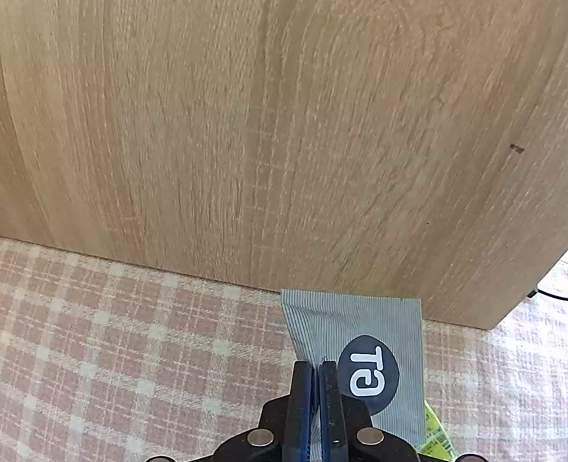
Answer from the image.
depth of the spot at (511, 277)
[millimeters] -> Roughly 183 millimeters
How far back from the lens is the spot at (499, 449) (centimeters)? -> Roughly 15.8 centimeters
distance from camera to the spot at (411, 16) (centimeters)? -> Roughly 10.5 centimeters
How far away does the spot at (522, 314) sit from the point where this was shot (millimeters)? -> Roughly 224 millimeters
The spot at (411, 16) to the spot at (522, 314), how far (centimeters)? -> Roughly 25.2 centimeters
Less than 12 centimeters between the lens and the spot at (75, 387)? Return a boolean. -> False
